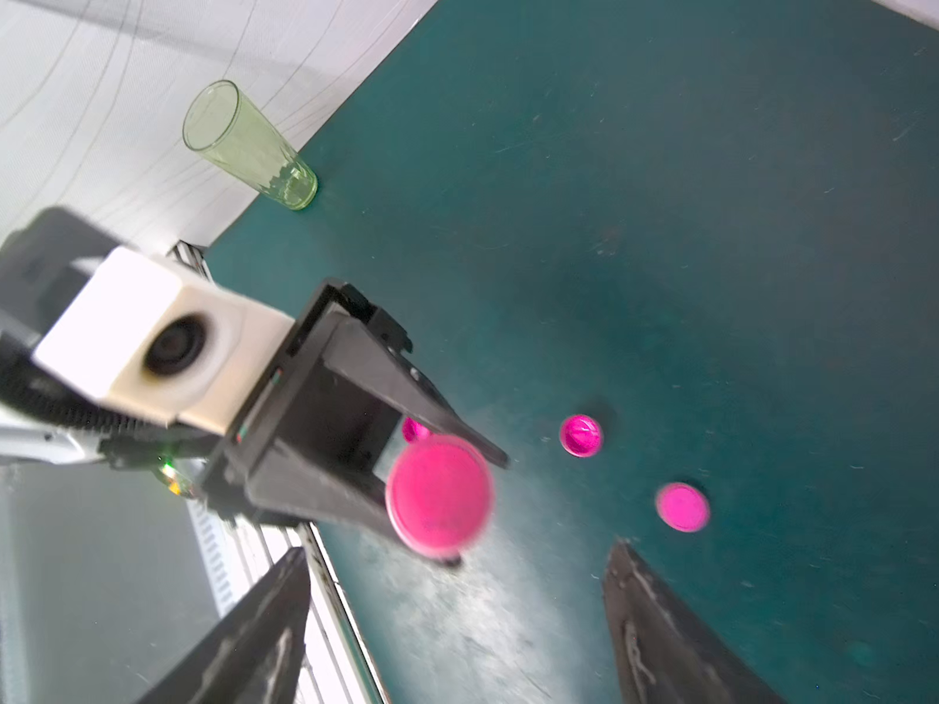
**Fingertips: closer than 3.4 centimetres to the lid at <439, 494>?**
Yes.

